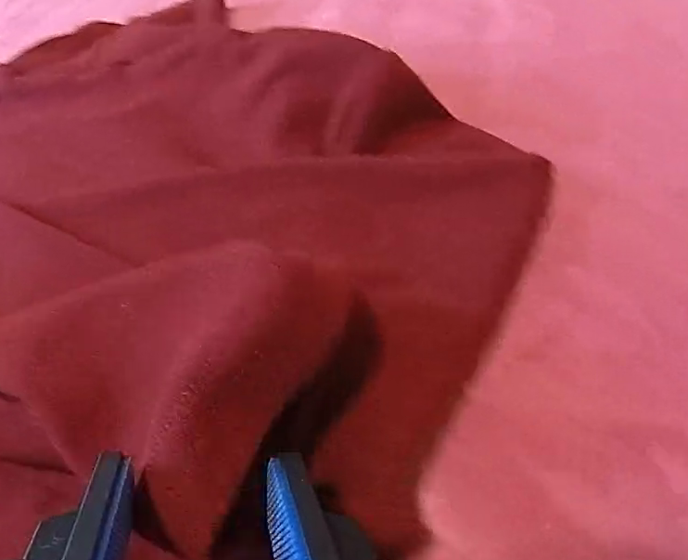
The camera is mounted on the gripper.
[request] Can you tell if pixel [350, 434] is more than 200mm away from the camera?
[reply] No
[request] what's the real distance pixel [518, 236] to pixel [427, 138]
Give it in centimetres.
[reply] Approx. 6.0cm
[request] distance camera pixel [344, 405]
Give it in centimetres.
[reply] Approx. 15.9cm
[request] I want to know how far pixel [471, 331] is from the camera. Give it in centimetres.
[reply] Approx. 17.1cm
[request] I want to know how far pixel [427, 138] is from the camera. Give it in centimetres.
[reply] Approx. 22.5cm
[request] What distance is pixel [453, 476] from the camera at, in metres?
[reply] Approx. 0.145m
